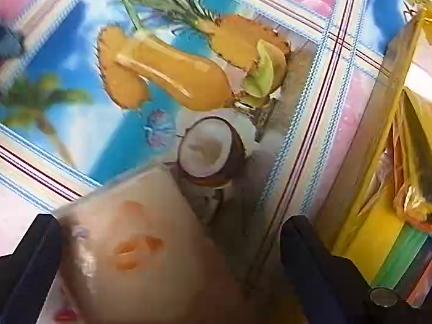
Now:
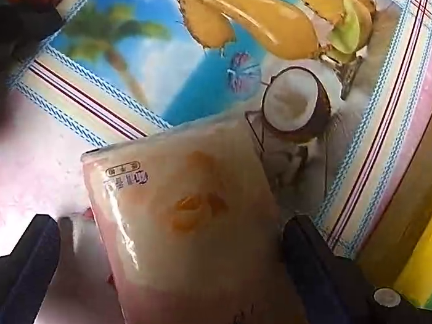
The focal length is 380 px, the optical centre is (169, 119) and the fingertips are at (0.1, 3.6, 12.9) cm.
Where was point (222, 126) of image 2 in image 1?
[149, 176]
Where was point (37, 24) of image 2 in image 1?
out of view
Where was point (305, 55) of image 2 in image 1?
[219, 104]
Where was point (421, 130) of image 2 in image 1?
[341, 159]
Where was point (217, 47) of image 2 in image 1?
[135, 107]
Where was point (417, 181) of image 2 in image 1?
[334, 209]
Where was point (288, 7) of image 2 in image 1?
[201, 61]
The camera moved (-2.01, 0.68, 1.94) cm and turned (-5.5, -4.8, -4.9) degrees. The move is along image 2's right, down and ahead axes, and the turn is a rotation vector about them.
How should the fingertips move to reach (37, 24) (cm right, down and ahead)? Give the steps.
Match in image 1: out of view, so can't triangulate
Depth ~ 14.0 cm
Right of the camera ~ -5.2 cm
Down from the camera ~ -3.8 cm
From the fingertips = (right, down, depth) - fingertips = (-5.2, -3.8, 14.0) - (0.1, 3.6, 12.9) = (-5.3, -7.4, 1.1) cm
Is that point where the fingertips would close? no
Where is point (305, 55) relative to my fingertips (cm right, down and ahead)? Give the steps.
Match in image 1: (219, 104)
Lens distortion: too large to triangulate
Depth ~ 15.8 cm
Right of the camera ~ 6.0 cm
Down from the camera ~ -2.8 cm
From the fingertips = (right, down, depth) - fingertips = (6.0, -2.8, 15.8) - (0.1, 3.6, 12.9) = (5.9, -6.4, 2.9) cm
Is that point where the fingertips would close? no
